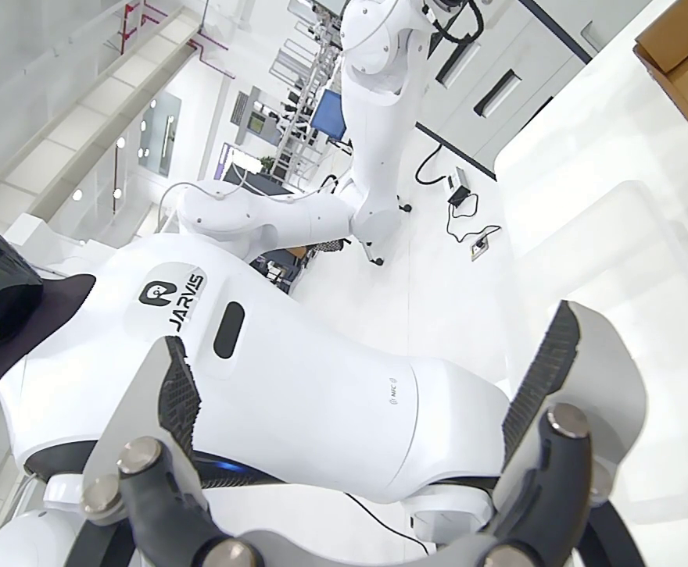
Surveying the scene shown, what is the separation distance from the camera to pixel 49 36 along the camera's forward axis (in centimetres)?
463.9

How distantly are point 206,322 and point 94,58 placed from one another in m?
6.688

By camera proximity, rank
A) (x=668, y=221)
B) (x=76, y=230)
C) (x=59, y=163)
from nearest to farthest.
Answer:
(x=668, y=221)
(x=59, y=163)
(x=76, y=230)

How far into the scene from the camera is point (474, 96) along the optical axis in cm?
91.5

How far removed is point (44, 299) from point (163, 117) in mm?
6256

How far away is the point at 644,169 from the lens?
453 millimetres

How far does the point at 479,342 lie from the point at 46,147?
18.185 ft

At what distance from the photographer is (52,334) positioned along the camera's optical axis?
394 mm

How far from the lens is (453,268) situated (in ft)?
6.957

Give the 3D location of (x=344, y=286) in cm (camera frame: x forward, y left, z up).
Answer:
(371.4, 4.8, -4.6)

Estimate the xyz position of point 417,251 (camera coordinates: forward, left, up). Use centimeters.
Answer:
(265.8, -48.4, 21.8)

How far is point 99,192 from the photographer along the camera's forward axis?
18.461 ft

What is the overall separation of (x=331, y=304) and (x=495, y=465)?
11.046 feet

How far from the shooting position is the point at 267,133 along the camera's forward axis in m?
5.243

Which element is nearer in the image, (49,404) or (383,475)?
(49,404)

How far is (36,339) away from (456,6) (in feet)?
1.897

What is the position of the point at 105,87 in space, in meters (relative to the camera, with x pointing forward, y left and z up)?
(5.259, 3.165, 2.555)

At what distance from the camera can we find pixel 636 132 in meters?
0.486

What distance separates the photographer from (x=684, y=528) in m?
0.264

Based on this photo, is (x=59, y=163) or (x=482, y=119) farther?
(x=59, y=163)

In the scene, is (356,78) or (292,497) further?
(292,497)

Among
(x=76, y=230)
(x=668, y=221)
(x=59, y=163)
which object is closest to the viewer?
(x=668, y=221)

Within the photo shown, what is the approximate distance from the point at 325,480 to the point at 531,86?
3.131 feet
